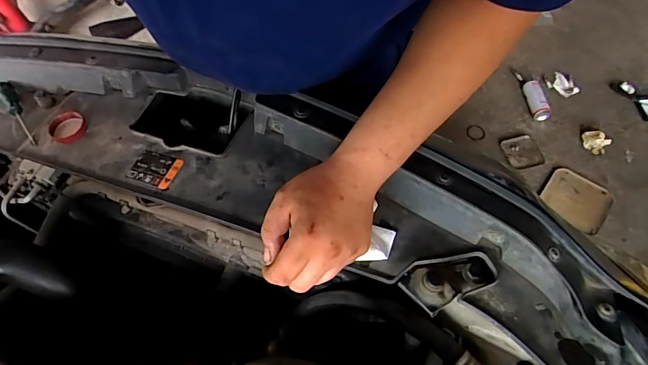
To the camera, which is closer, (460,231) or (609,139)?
(460,231)

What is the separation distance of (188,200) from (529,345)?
38.3 cm

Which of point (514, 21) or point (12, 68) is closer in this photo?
point (514, 21)

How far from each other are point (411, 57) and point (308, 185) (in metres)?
0.17

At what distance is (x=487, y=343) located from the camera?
16.89 inches

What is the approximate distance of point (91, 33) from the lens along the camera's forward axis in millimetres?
1994

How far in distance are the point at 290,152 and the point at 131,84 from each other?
24.3cm

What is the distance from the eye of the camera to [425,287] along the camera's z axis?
410 millimetres

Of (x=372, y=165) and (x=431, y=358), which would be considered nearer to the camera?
(x=372, y=165)

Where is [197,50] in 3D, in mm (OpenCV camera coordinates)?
(-128, -134, 417)

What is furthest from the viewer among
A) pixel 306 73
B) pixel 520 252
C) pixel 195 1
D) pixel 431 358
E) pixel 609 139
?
pixel 609 139

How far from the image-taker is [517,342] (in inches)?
14.87

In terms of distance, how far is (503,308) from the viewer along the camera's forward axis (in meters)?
0.39

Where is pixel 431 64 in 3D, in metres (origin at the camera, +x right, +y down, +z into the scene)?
(0.103, -0.113, 0.393)

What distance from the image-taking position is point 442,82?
38.8 centimetres

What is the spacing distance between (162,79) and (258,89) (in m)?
0.16

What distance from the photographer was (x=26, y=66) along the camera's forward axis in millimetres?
577

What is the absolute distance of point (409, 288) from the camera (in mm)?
420

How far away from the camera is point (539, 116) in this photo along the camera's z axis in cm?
153.2

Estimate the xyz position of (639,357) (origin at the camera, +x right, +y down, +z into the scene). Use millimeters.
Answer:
(274, 152, 355)

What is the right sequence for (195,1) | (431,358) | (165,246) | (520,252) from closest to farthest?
(195,1), (520,252), (431,358), (165,246)

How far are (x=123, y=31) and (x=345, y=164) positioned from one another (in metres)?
1.98

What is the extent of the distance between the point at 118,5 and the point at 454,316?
2319 mm
